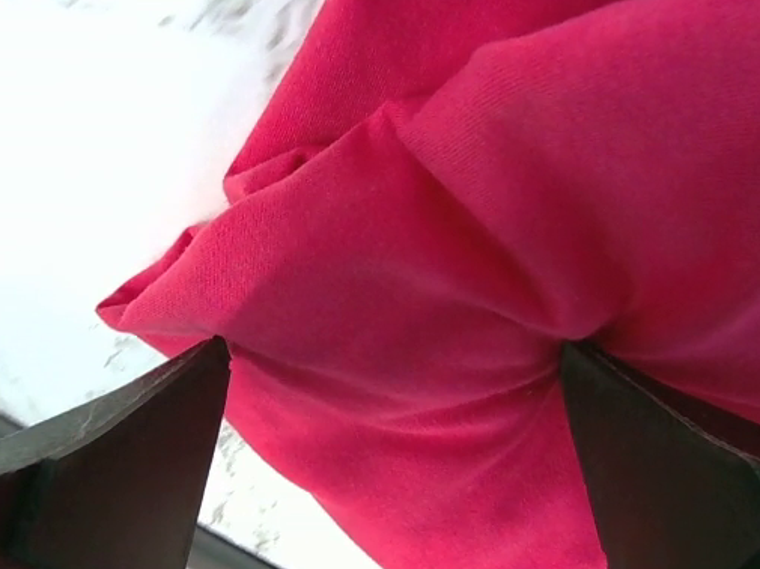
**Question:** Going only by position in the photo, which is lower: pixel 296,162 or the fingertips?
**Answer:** The fingertips.

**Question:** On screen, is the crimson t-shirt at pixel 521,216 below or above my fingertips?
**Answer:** Above.

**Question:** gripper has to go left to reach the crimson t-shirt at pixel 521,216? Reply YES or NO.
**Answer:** NO.

